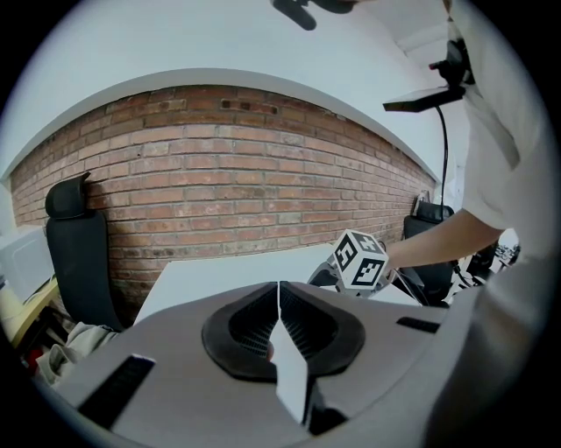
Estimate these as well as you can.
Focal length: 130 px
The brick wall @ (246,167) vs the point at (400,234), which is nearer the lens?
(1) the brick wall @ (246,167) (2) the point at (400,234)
1
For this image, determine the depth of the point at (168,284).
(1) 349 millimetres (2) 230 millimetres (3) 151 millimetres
1
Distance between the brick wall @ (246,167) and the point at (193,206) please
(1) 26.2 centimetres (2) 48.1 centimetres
1
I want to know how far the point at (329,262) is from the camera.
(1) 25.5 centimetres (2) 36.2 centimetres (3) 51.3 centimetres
1
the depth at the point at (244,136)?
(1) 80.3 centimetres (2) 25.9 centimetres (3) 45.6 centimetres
3
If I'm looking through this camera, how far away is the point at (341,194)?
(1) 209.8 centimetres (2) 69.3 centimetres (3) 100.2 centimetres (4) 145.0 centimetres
2
